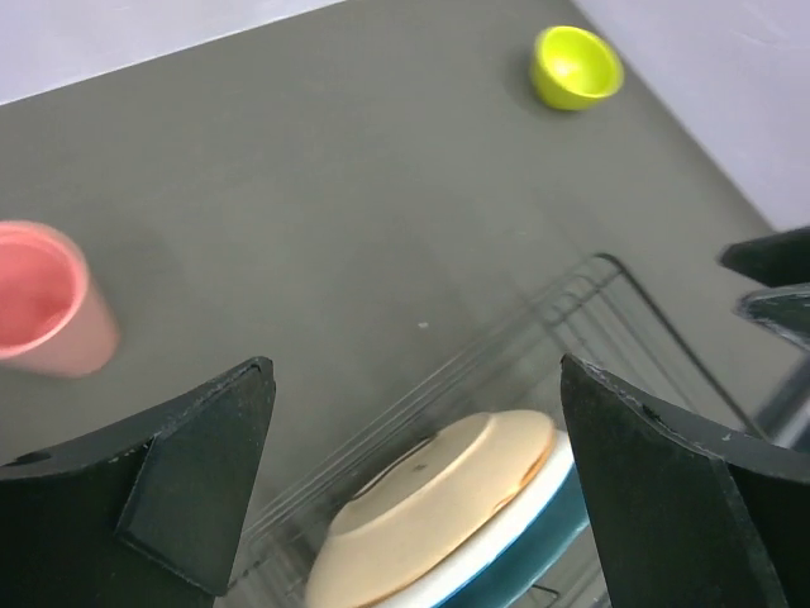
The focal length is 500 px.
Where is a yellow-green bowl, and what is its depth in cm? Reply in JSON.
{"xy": [577, 72], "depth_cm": 65.4}
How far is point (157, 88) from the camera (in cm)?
51.5
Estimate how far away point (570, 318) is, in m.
0.547
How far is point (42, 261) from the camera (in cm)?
33.8
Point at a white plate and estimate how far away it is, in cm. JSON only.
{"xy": [501, 531], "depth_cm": 24.6}
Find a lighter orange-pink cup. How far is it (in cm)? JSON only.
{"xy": [48, 347], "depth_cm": 30.5}
